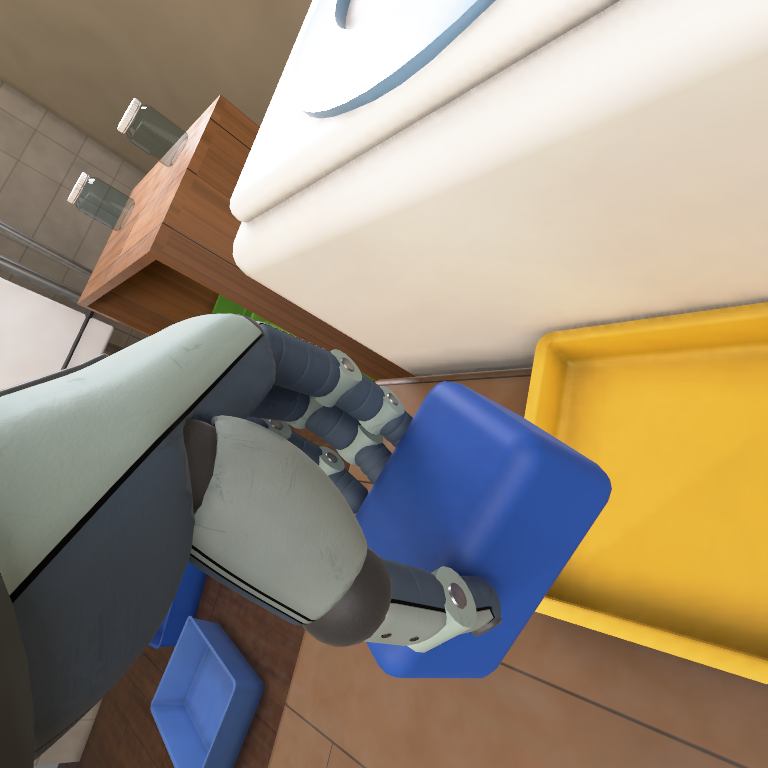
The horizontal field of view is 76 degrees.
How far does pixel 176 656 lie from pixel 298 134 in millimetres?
2274

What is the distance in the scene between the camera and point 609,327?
430mm

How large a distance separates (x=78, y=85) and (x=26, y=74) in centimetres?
27.3

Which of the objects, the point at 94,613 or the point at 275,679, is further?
the point at 275,679

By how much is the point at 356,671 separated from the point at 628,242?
0.504 metres

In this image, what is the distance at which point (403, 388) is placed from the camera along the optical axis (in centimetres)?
66.7

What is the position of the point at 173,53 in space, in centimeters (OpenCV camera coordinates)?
(-88.1, -138.3, 204.2)

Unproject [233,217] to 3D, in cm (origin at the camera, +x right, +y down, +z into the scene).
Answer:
(-34.3, -37.9, 111.1)

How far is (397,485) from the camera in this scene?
0.498ft

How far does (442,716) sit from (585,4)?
21.30 inches

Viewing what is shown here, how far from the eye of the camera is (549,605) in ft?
1.232

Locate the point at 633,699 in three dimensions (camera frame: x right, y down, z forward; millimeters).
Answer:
(183, 231, 358)

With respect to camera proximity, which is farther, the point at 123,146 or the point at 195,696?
the point at 123,146

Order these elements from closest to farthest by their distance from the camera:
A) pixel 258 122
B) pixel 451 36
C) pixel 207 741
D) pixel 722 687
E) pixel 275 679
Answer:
1. pixel 451 36
2. pixel 722 687
3. pixel 275 679
4. pixel 207 741
5. pixel 258 122

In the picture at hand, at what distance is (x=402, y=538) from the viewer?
0.142 meters

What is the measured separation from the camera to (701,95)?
0.227 m

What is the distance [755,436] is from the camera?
36.2cm

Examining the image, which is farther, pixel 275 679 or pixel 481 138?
pixel 275 679

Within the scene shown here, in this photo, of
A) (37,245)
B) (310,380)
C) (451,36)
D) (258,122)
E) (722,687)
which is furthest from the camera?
(258,122)

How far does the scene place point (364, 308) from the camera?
0.534 m

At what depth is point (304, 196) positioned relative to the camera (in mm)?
425

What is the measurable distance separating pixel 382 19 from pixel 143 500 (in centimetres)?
39.6

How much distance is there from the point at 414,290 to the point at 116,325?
109.44 inches
